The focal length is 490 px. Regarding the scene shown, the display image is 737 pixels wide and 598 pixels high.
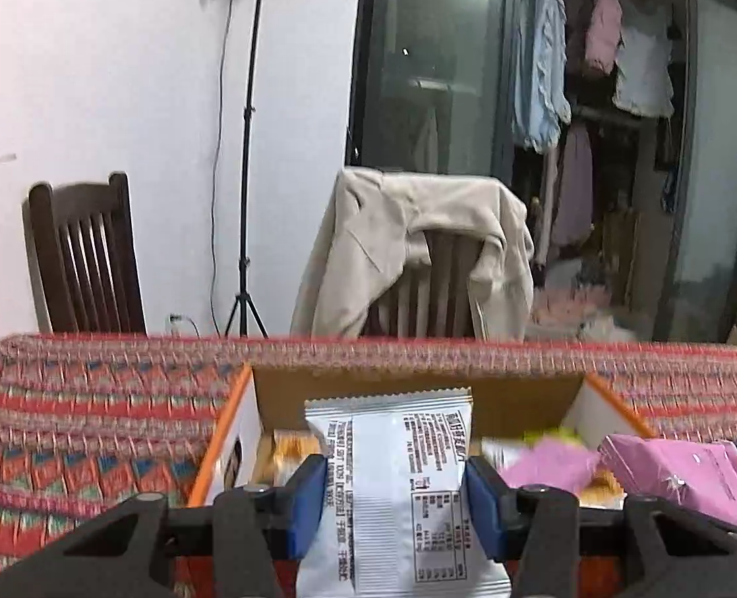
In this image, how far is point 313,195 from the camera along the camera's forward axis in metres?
1.856

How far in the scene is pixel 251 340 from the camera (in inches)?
26.37

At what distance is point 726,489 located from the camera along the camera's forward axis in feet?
0.508

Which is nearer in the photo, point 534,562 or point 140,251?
point 534,562

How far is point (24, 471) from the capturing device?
336mm

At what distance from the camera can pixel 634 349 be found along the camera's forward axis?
71.9 cm

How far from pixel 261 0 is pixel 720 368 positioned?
180.5cm

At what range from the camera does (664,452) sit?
17.2 cm

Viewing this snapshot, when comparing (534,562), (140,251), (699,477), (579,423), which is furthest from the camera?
(140,251)

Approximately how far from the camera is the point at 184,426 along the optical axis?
1.454 ft

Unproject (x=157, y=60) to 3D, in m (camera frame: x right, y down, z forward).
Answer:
(-0.603, -0.688, 1.197)

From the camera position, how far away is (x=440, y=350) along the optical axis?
667 mm

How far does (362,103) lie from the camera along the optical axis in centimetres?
189.1

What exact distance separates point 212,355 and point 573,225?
325.1 centimetres

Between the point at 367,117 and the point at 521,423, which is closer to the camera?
the point at 521,423

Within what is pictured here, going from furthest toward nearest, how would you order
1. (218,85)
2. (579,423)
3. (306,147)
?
1. (306,147)
2. (218,85)
3. (579,423)

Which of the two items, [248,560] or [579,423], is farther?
[579,423]

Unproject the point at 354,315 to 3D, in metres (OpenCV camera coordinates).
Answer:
(-0.034, 0.040, 1.184)

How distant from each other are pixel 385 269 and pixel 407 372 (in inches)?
30.33

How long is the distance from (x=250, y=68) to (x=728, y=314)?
2.755 m

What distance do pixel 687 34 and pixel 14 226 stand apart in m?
2.835

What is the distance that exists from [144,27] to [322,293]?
877 mm

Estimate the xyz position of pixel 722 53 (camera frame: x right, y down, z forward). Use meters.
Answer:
(1.862, -1.397, 1.902)
